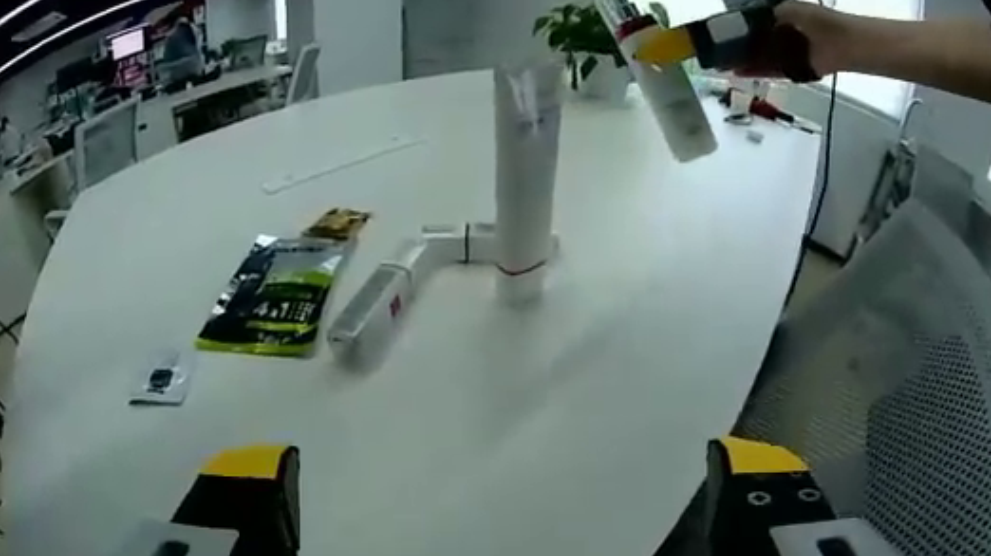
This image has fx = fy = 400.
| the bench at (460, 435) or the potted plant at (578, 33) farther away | the potted plant |
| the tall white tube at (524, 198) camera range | 27 cm |
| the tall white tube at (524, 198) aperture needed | 4 cm |
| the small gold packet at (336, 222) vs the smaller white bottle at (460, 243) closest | the smaller white bottle |
